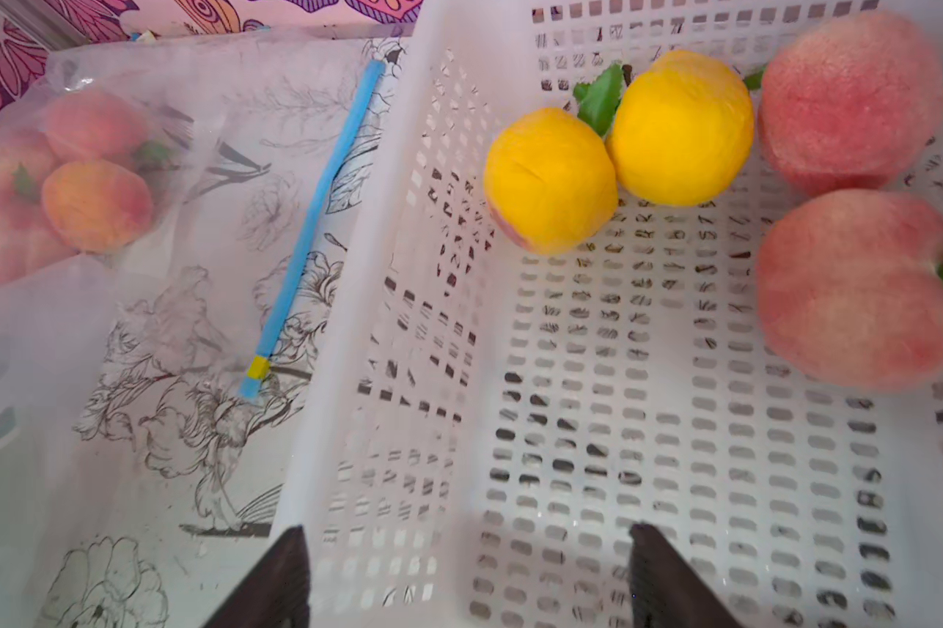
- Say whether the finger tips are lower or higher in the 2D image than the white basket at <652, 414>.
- lower
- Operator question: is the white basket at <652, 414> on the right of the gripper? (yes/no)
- yes
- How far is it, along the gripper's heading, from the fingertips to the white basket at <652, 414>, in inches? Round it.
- ~5 in
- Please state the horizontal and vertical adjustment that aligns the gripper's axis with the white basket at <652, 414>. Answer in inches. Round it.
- right by 4 in, then down by 3 in
